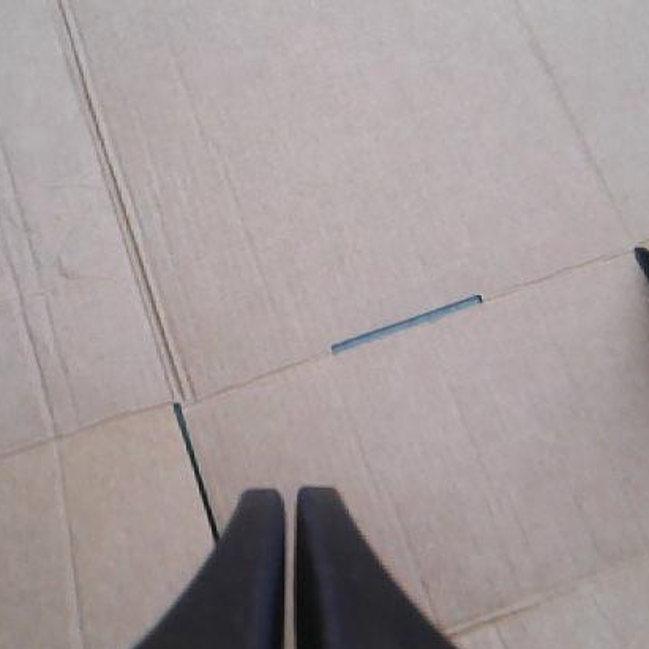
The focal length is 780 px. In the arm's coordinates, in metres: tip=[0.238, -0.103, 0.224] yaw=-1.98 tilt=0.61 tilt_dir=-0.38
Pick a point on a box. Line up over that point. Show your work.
Box: at (341, 190)
Spot straight below the gripper: (303, 542)
Gap right in the picture: about 0.018 m
Gap up in the picture: about 0.122 m
Picture right, in the arm's axes = (cos(yaw), sin(yaw)) = (cos(-1.98), sin(-1.98)) = (-0.398, -0.917)
Picture up, in the arm's axes = (-sin(yaw), cos(yaw)) = (0.917, -0.398)
Move = gap right * picture right + gap up * picture up = 0.018 * (-0.398, -0.917) + 0.122 * (0.917, -0.398) = (0.105, -0.065) m
Target = tip + move = (0.238, -0.103) + (0.105, -0.065) = (0.343, -0.168) m
Distance to move = sqrt(0.105^2 + (-0.065)^2) = 0.123 m
Lined up before the move (within 0.02 m)? 0.123 >= 0.02, so no
